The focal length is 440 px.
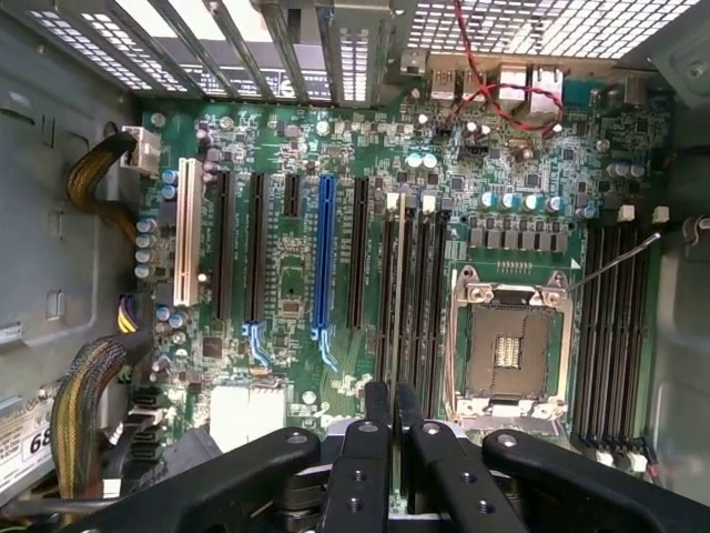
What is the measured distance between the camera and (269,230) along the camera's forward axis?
0.868 feet

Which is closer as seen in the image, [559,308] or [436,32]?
[436,32]

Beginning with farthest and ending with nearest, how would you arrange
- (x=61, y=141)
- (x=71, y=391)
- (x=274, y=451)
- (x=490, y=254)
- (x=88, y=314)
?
(x=490, y=254), (x=88, y=314), (x=61, y=141), (x=71, y=391), (x=274, y=451)

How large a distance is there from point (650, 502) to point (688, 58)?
20.8 centimetres

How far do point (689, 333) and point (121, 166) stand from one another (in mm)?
332

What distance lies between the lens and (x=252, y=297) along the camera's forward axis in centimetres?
25.6

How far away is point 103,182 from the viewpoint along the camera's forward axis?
24.4 cm

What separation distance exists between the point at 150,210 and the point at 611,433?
12.39 inches

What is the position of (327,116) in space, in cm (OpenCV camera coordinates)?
(-1.6, -9.3, 26.1)

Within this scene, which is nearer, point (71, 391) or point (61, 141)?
point (71, 391)

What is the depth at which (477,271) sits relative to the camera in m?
0.266

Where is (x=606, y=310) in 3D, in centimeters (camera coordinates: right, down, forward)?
(15.3, 2.3, 26.3)

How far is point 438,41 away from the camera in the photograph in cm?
21.3

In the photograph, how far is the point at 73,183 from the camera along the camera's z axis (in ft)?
0.644

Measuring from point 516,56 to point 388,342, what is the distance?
0.171m

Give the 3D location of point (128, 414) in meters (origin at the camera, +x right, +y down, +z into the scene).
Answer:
(-0.141, 0.089, 0.271)

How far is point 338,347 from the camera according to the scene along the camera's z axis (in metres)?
0.268

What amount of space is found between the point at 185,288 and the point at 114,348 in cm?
6.2

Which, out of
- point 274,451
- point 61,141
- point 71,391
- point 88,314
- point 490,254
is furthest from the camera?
point 490,254

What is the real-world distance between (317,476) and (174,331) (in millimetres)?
197

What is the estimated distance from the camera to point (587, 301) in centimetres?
26.3

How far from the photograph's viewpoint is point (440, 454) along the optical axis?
0.096 m
